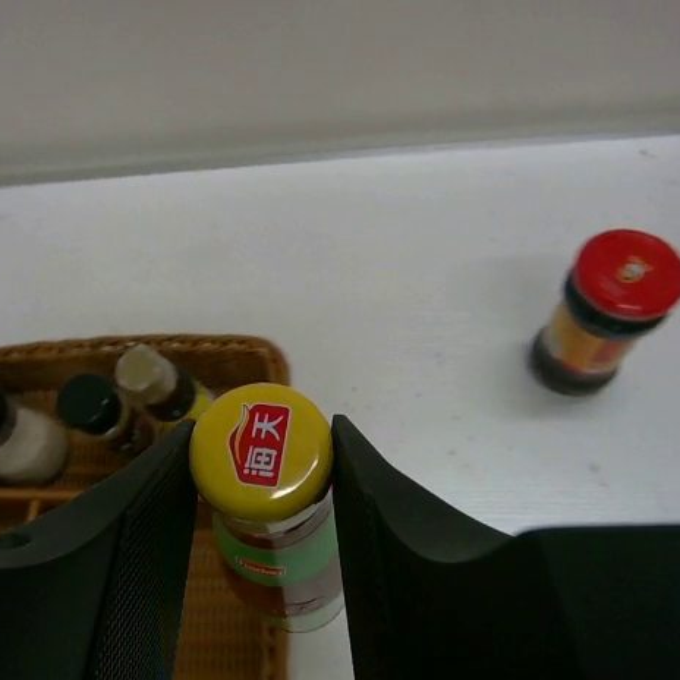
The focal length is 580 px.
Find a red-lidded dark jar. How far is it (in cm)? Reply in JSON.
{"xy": [627, 279], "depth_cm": 35.6}
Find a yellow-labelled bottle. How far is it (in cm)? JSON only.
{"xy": [260, 443], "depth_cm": 12.7}
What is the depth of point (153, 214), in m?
0.61
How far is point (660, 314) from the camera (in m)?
0.35
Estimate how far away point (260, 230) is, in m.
0.58
